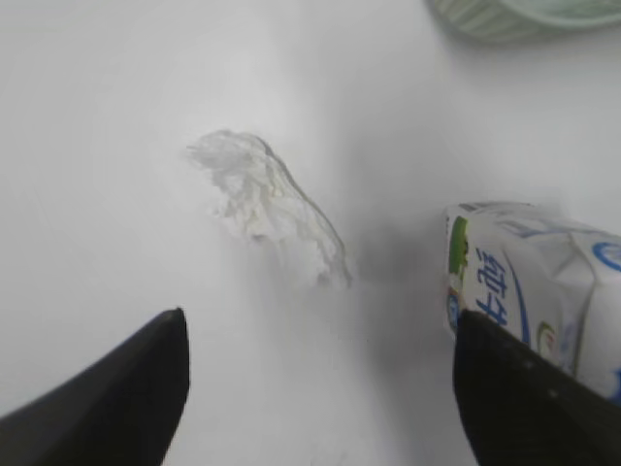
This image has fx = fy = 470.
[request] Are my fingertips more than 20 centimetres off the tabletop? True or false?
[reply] False.
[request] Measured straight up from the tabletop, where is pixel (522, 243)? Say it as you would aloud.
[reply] Eight centimetres.
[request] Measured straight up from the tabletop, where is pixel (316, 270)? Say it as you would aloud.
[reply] Three centimetres.
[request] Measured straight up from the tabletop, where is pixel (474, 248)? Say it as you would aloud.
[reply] Four centimetres.
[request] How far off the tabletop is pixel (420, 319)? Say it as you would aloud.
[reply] Zero centimetres.
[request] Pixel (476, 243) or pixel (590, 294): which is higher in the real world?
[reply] Pixel (590, 294).
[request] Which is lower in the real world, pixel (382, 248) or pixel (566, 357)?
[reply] Pixel (382, 248).
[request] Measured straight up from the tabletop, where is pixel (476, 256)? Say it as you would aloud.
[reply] Four centimetres.
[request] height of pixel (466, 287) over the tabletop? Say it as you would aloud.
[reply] Three centimetres.
